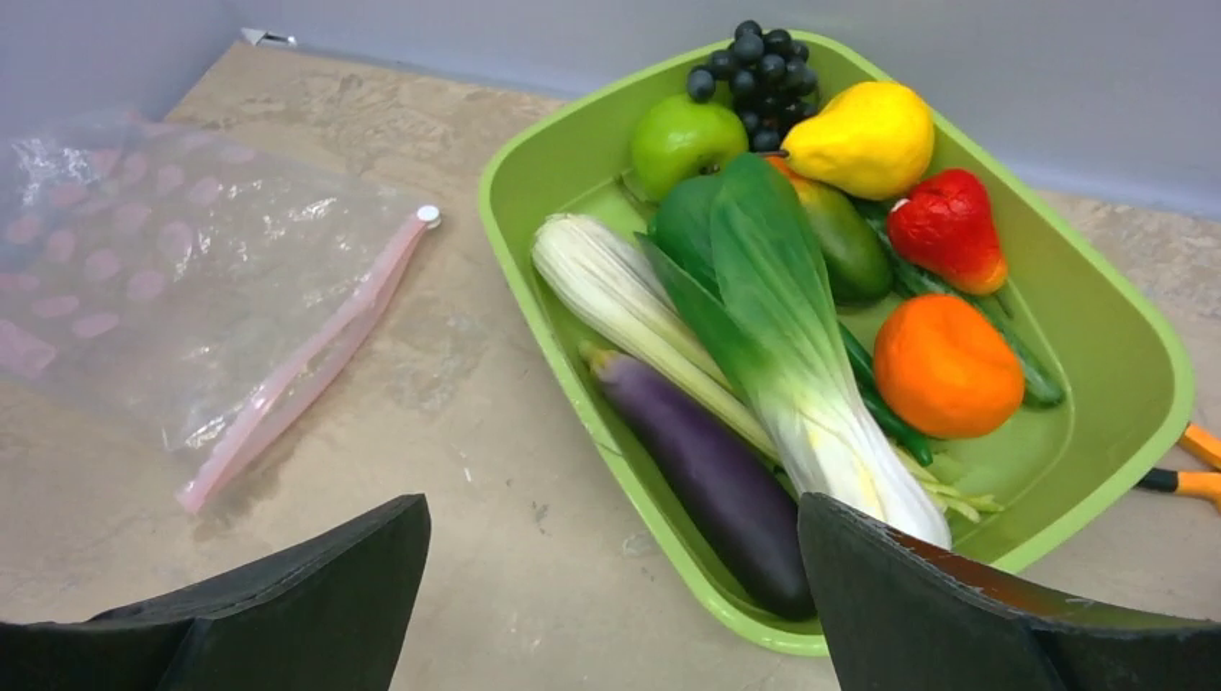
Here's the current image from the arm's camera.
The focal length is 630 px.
**What's the actual width across the orange fruit at pixel [948, 367]?
1: 251 millimeters
2: 76 millimeters
3: 139 millimeters
4: 42 millimeters**
2: 76 millimeters

**i need the depth for the eggplant at pixel [735, 500]
1: 318 millimeters
2: 490 millimeters
3: 756 millimeters**
1: 318 millimeters

**what is distance between the red fruit at pixel [939, 222] and the eggplant at pixel [735, 500]
1: 110 millimeters
2: 192 millimeters
3: 63 millimeters**
2: 192 millimeters

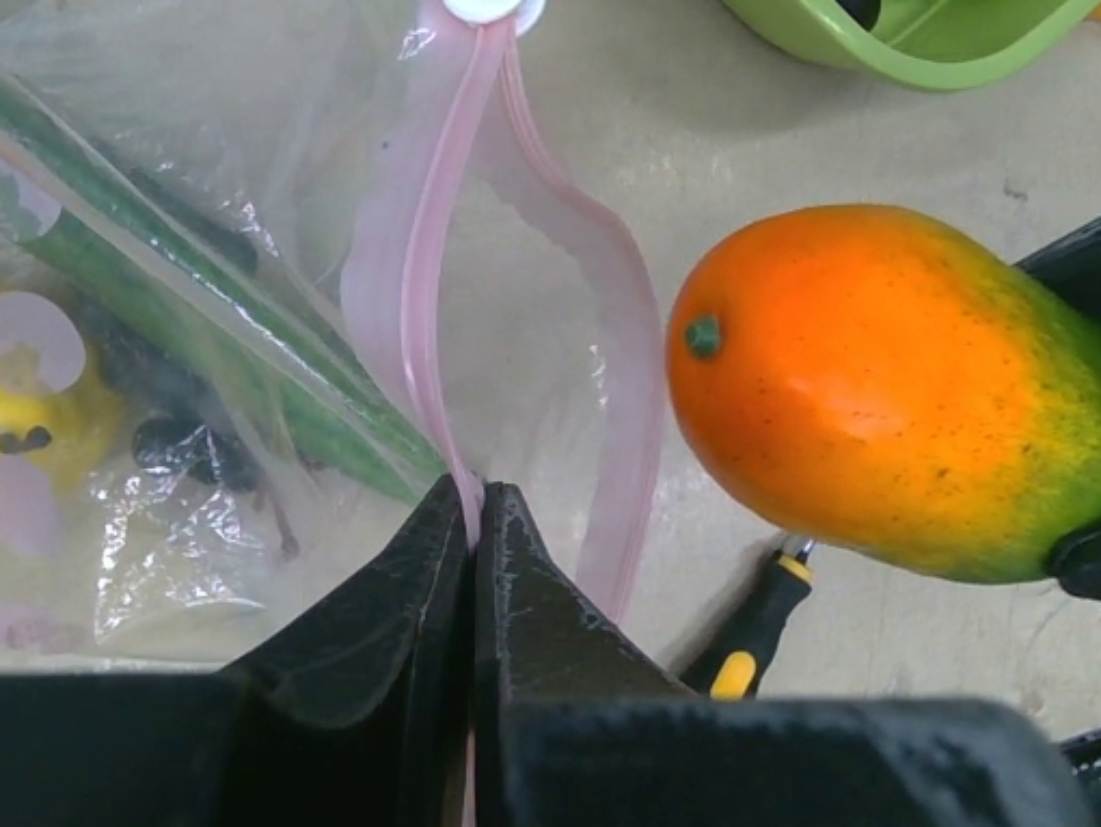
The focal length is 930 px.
**What's the actual width across the food at pixel [918, 413]?
1: 53 millimeters
2: 33 millimeters**
1: 53 millimeters

**i need the depth for the food at pixel [918, 413]
1: 134 millimeters
2: 293 millimeters**
1: 134 millimeters

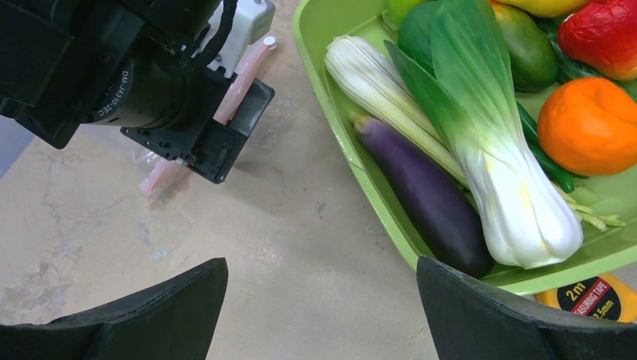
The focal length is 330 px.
**What's the actual width across the eggplant at pixel [443, 215]?
1: 29 millimeters
2: 47 millimeters
3: 77 millimeters**
2: 47 millimeters

**i need the depth for the eggplant at pixel [443, 215]
1: 33 millimeters
2: 131 millimeters
3: 66 millimeters
4: 261 millimeters**
4: 261 millimeters

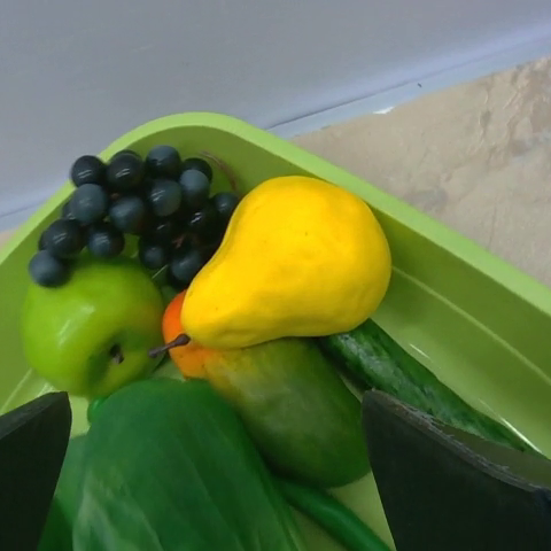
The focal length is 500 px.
**What's the actual width across the yellow fruit at pixel [294, 278]?
1: 47 millimeters
2: 76 millimeters**
2: 76 millimeters

**i need the depth for the lime-green tray at pixel [541, 366]
1: 202 millimeters
2: 324 millimeters**
1: 202 millimeters

